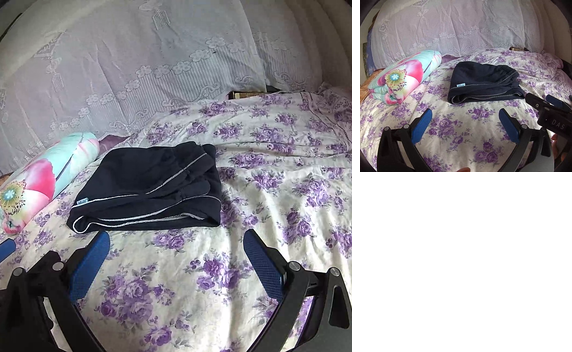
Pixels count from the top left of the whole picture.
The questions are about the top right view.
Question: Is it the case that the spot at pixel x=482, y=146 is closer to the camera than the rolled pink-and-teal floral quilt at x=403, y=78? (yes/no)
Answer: Yes.

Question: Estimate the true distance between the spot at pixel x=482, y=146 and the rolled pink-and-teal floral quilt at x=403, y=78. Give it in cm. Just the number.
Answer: 29.8

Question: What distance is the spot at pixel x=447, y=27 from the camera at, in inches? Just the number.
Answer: 16.6

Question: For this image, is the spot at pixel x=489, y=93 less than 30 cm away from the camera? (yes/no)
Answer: Yes.

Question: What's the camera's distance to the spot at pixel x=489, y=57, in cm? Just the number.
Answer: 40.7

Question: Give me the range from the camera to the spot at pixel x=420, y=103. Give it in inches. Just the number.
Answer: 8.9

